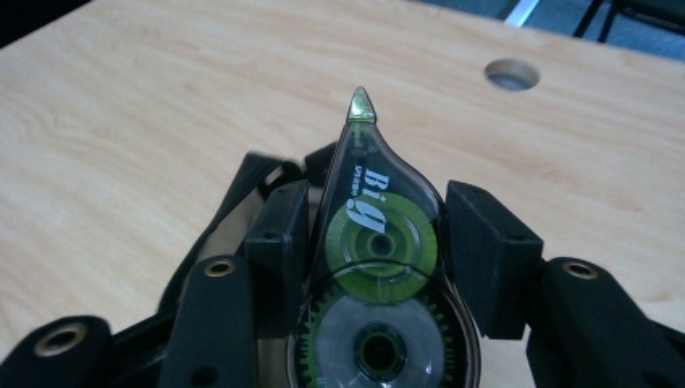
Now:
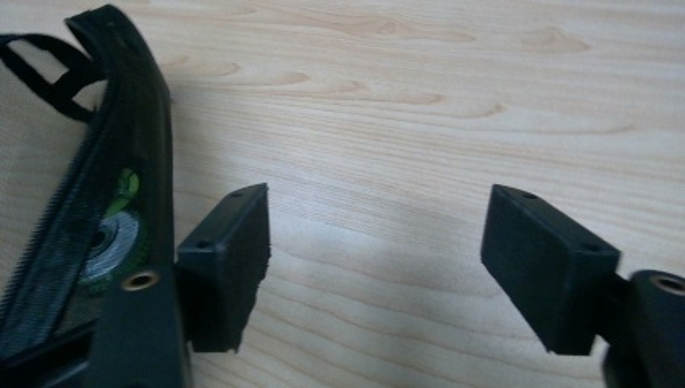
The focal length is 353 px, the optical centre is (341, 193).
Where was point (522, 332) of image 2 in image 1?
out of view
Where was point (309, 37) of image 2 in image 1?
[474, 168]
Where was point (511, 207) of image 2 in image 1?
on the gripper
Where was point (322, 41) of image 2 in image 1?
[487, 175]
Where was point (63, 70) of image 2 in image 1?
[283, 175]
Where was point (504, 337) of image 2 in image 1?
out of view
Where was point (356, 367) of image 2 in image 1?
out of view
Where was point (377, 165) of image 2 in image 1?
hidden
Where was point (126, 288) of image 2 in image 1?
on the gripper
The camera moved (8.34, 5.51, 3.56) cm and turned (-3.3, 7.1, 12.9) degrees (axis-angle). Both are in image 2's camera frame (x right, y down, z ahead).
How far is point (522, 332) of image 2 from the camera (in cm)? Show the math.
Same point in image 1: out of view, so can't triangulate
Estimated depth ≈ 13.8 cm
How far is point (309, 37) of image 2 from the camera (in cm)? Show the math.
Same point in image 1: (474, 168)
Lens distortion: small
Corrected for the turn = (474, 168) rotated by (3.3, -7.1, -12.9) degrees = (416, 125)
Shift in x = 416 - 309 = 107 px
Pixels from centre = 416 - 341 = 75 px
Depth = (focal length × move right - pixels from centre × move ahead) / shift = (353 × 8.34 - 75 × 3.56) / 107 = (2944.02 - 267) / 107 = 2677.02 / 107 = 25.0 cm
